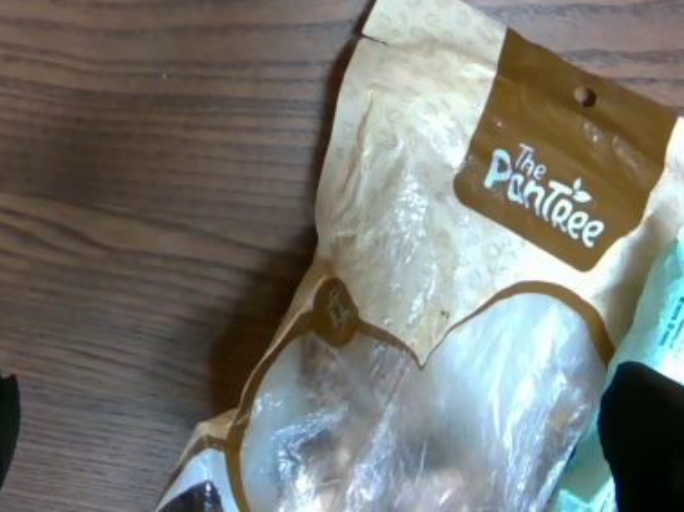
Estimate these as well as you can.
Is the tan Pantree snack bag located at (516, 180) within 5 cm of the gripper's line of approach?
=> nope
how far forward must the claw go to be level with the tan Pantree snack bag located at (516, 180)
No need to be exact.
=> roughly 0.09 m
